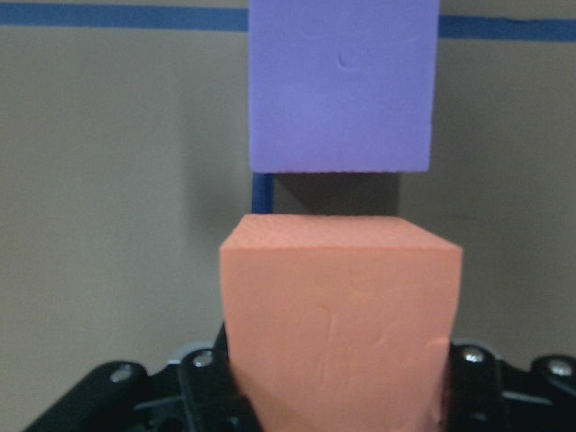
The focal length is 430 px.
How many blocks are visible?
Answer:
Two blocks.
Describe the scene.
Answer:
A salmon-orange block is in front, between the black fingers of a gripper. A purple block is beyond it, near the top of the view. The surface below is greyish with blue lines on it.
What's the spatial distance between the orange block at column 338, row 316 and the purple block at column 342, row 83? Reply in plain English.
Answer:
The estimated distance from the purple block at column 342, row 83 to the orange block at column 338, row 316 is 73 millimeters.
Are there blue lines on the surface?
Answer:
Yes, there are blue lines on the surface.
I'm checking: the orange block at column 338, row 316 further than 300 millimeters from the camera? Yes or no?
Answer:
no
